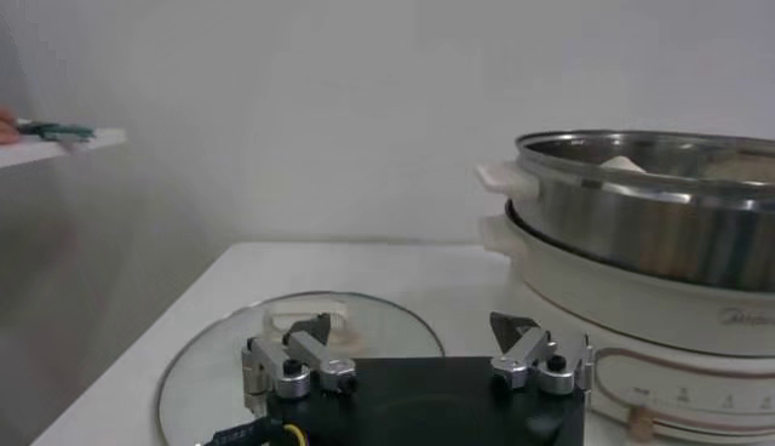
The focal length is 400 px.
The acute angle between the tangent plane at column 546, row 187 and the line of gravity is 0 degrees.
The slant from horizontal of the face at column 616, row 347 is 84 degrees.
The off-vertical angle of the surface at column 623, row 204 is 1 degree.
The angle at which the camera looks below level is 19 degrees.
